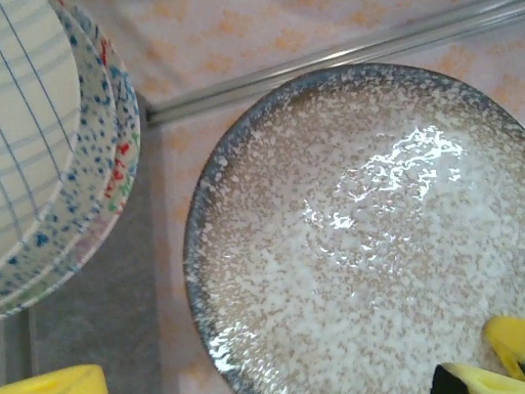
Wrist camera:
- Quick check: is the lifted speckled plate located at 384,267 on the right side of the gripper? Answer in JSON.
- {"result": true}
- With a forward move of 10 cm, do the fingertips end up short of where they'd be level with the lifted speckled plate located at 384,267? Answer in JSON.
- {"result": true}
